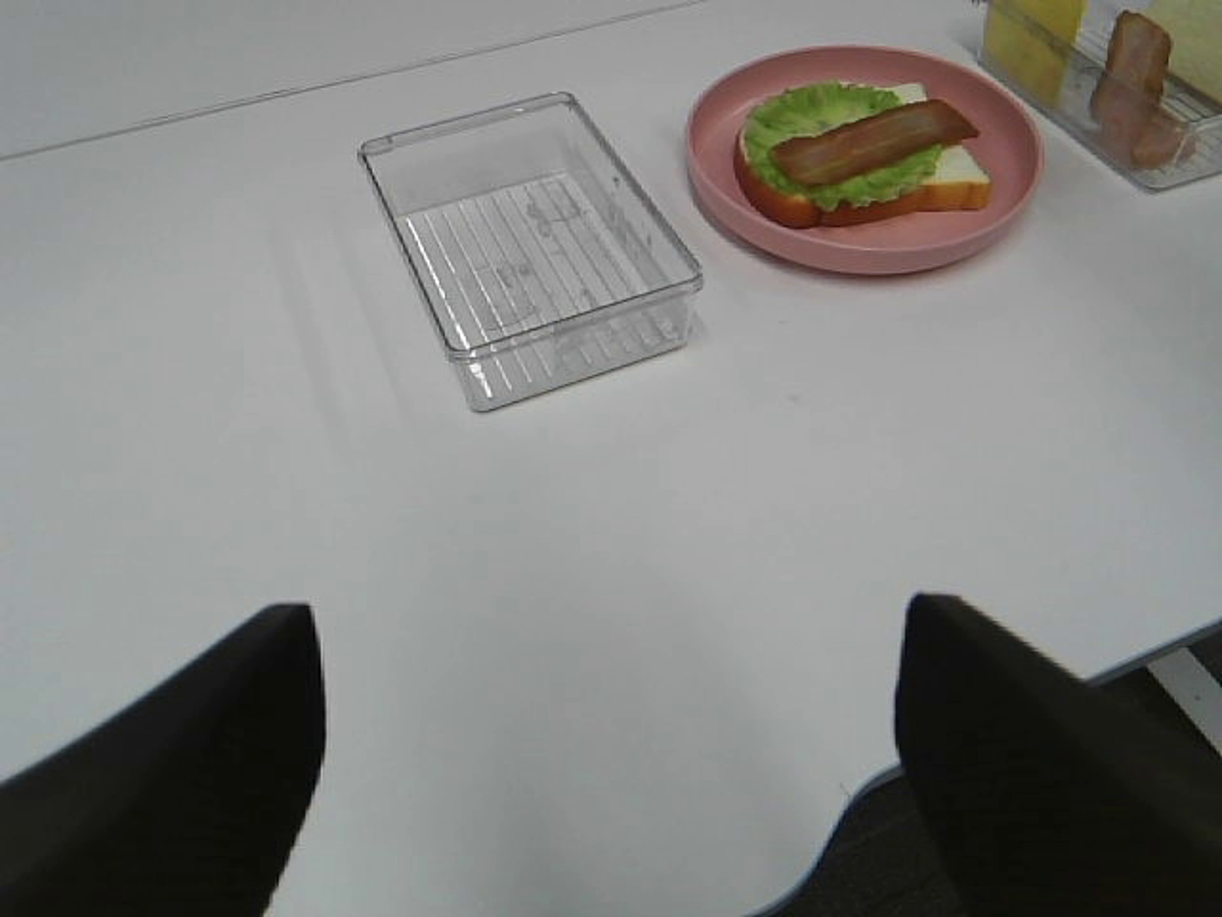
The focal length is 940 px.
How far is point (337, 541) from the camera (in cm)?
42.5
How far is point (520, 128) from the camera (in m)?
0.574
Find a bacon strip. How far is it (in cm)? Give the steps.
Position in the image: (875, 142)
Edges: (782, 169), (961, 116)
Span in the image = sqrt((961 - 782)^2 + (169 - 116)^2) = 187 px
Physical span ≈ 11.7 cm
Depth = focal length * physical span / span in the image = 940 * 11.7 / 187 = 58.8 cm
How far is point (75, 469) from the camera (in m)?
0.456
